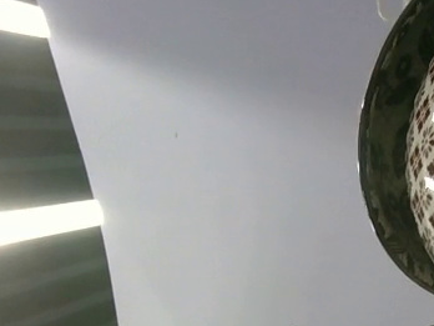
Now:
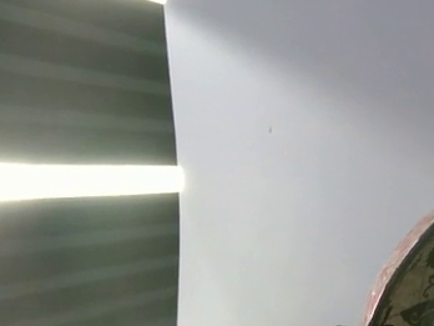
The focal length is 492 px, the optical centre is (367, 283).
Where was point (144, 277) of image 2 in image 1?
[82, 316]
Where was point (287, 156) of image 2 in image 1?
[201, 157]
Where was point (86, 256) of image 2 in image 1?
[16, 305]
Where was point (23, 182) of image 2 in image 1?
out of view
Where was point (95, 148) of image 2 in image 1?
[5, 193]
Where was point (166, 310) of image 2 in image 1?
out of view
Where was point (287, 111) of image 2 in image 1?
[193, 115]
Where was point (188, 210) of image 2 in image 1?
[115, 228]
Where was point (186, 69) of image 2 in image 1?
[87, 91]
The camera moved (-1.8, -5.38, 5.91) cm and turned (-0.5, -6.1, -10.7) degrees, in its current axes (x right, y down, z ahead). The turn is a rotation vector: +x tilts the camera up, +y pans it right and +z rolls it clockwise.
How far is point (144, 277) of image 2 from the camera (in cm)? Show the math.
In image 1: (82, 316)
Lens distortion: small
Corrected for the turn = (82, 316) rotated by (0.5, 6.1, 10.7) degrees = (147, 264)
Parallax in y = 264 - 277 = -13 px
Pixels from centre = 264 - 283 = -19 px
Depth = (focal length * move down - pixels from centre * move ahead) / parallax = (492 * (-5.38) - (-19) * 5.91) / (-13) = (-2646.96 - (-112.29)) / (-13) = -2534.67 / (-13) = 195.0 cm
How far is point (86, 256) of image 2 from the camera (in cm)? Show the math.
In image 1: (16, 305)
Lens distortion: too large to triangulate
Depth: about 175.2 cm
